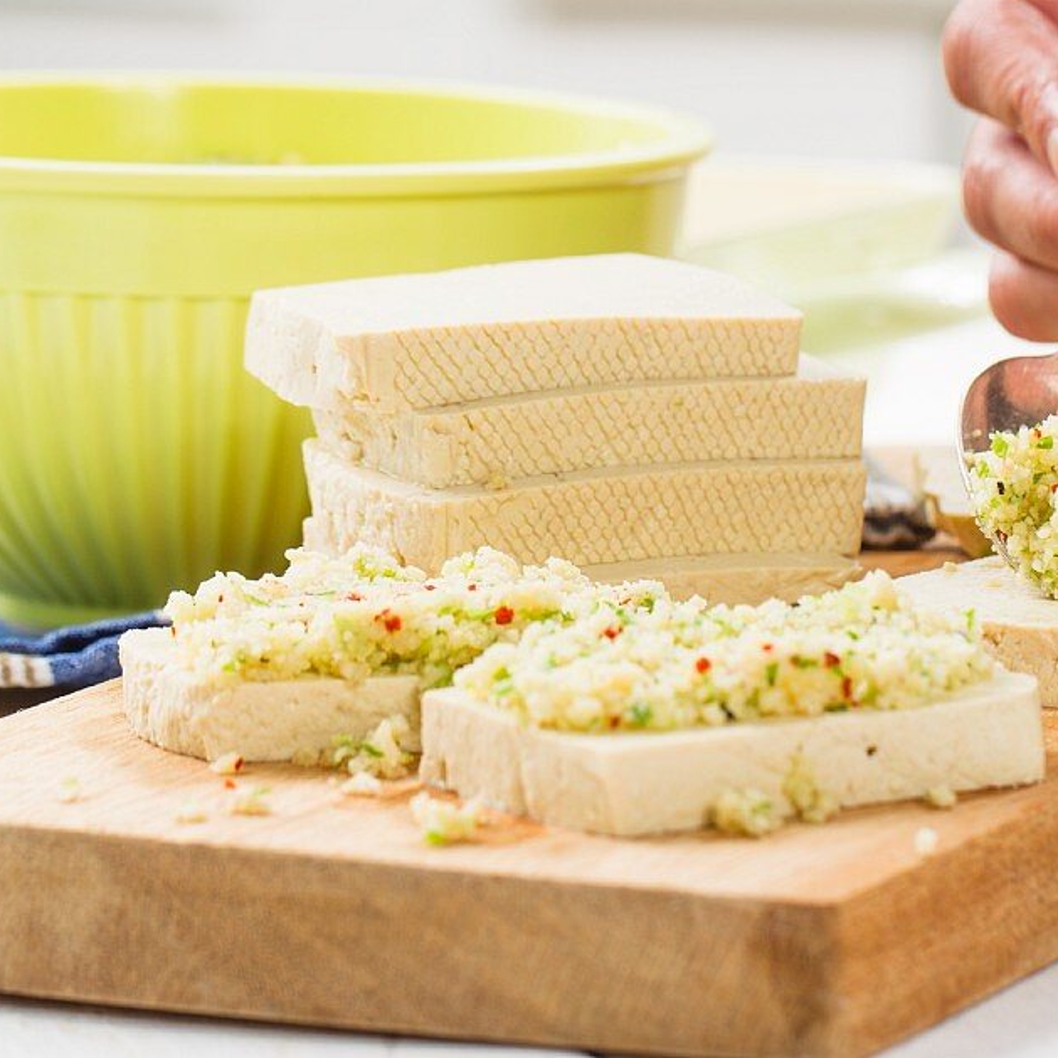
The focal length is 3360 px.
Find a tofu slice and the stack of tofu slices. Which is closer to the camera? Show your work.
Tofu slice: at (727, 761), depth ≈ 54.3 cm
Stack of tofu slices: at (574, 421), depth ≈ 65.3 cm
Compare the depths: 54.3 < 65.3
Closer to the camera: tofu slice
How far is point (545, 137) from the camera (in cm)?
83.2
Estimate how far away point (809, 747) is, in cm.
54.8
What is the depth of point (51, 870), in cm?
54.4
